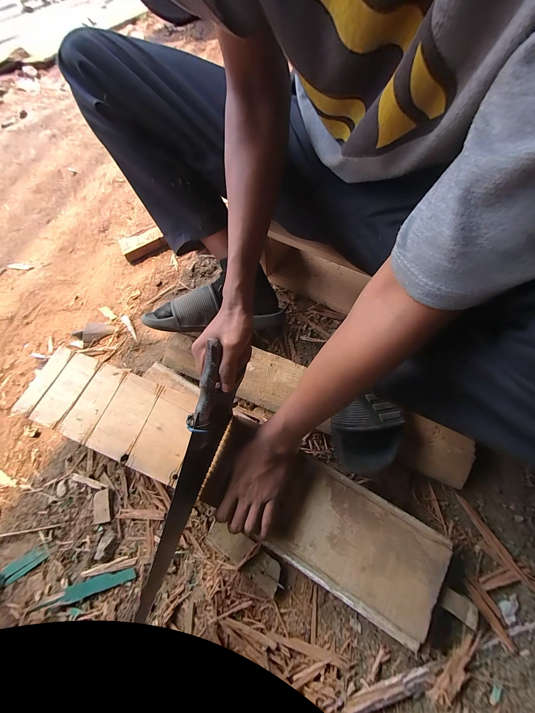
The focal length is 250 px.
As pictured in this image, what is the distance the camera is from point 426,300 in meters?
0.154

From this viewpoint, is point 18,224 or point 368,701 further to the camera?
point 18,224

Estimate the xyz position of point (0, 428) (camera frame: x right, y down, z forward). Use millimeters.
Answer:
(-525, 140, 515)

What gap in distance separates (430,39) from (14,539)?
765 millimetres

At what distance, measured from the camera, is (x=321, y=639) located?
0.361 m

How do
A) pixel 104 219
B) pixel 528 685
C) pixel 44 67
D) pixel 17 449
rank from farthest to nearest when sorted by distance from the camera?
pixel 44 67
pixel 104 219
pixel 17 449
pixel 528 685

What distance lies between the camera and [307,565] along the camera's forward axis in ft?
1.153

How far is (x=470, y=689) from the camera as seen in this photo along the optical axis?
329mm

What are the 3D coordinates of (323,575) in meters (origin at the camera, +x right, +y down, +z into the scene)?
(0.076, 0.292, 0.346)

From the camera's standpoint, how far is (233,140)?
0.900ft

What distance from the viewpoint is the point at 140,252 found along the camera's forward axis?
0.650 meters

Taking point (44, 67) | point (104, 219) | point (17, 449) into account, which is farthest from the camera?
point (44, 67)

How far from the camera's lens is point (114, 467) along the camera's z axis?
1.551ft

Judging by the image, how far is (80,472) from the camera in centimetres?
47.6

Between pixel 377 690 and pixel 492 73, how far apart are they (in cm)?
60.2

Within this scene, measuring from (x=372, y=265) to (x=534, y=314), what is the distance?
0.584 ft

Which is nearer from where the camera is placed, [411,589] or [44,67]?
[411,589]

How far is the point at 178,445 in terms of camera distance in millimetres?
396

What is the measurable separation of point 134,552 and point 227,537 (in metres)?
0.155

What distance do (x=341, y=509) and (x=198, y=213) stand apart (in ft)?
1.702

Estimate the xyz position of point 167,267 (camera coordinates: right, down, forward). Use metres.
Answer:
(-0.251, -0.229, 0.642)

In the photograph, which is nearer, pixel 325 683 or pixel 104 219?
pixel 325 683

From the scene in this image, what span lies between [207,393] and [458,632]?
46.2cm
